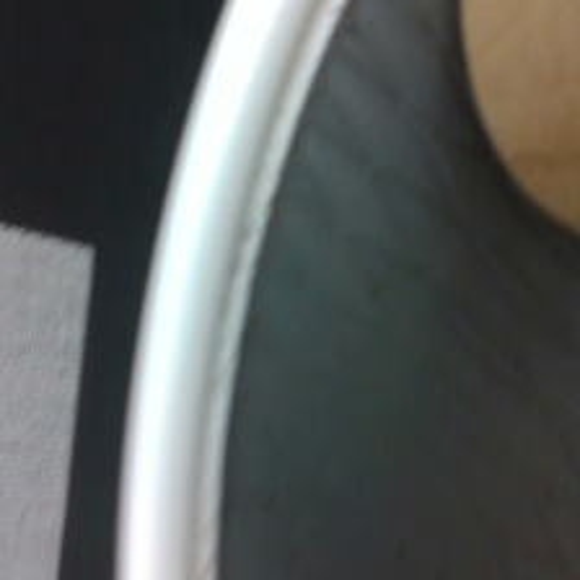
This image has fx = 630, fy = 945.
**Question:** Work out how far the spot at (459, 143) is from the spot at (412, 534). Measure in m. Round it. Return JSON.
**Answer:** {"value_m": 0.05}

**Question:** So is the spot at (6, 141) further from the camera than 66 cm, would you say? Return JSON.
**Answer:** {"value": false}

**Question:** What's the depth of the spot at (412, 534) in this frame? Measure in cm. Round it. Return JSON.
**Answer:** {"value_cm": 12}

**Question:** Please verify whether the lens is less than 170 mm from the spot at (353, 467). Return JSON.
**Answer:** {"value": true}

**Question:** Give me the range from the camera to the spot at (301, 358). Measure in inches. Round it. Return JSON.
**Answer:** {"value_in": 5}

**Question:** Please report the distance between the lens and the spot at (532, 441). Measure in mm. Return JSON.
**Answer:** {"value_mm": 124}

